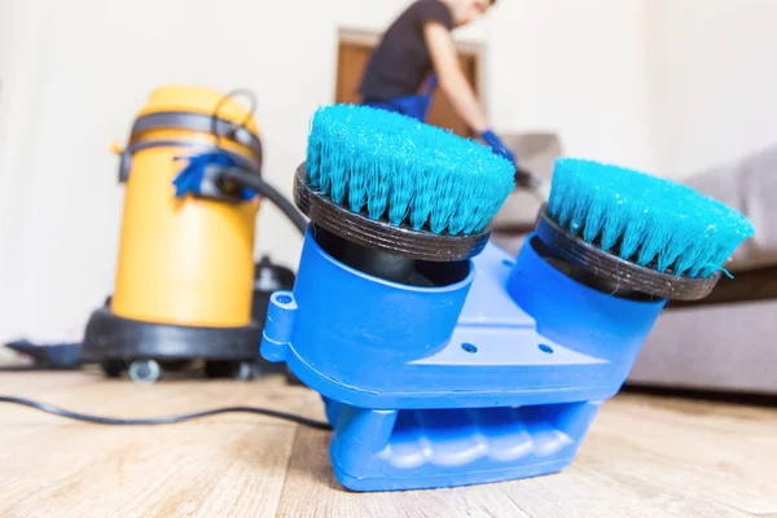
> Give the depth of the brush bristles at (404,170) relative to the camera. Answer in centimeters. Tell me briefly.
Depth: 34.4 cm.
> What's the distance from my viewpoint to the teal scrub brush at (640,228)? Answer in centimeters. Tell me briefly.
Depth: 38.7 cm.
> How far do you reckon the teal scrub brush at (640,228) is from point (413,326)? Answer in centimeters. Tell me briefly.
Estimated: 16.5 cm.
> What is the distance between the camera and the blue plastic housing at (456,368)? Answer in centimeters. Tell me briefly.
Somewhere near 37.6 cm.
